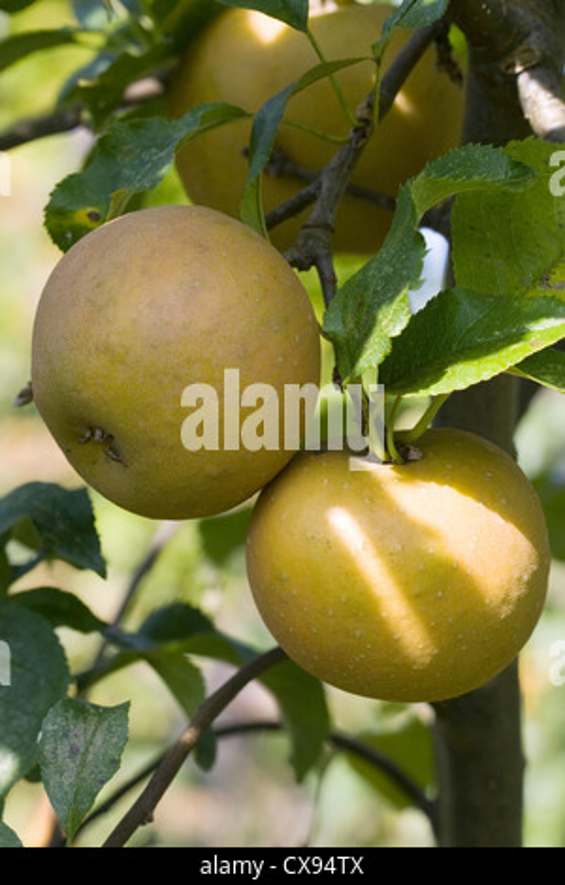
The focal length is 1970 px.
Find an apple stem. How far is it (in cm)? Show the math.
Location: (422, 420)
Endpoints: (403, 441), (447, 394)
Size in the image = √((447 - 403)² + (441 - 394)²) = 64 px
Physical size ≈ 1.6 cm
Depth = focal length × physical size / size in the image = 1970 × 1.6 / 64 = 49.2 cm
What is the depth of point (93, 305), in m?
0.454
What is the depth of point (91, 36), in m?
0.690
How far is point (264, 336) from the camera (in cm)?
45.9
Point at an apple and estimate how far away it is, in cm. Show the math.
Location: (172, 356)
Endpoints: (149, 514), (187, 206)
Size in the image = √((187 - 149)² + (514 - 206)²) = 310 px
Physical size ≈ 7.2 cm
Depth = focal length × physical size / size in the image = 1970 × 7.2 / 310 = 45.8 cm
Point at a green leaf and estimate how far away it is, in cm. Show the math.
Location: (403, 257)
Endpoints: (338, 368), (486, 145)
Size in the image = √((486 - 338)² + (368 - 145)²) = 268 px
Physical size ≈ 6.2 cm
Depth = focal length × physical size / size in the image = 1970 × 6.2 / 268 = 45.6 cm
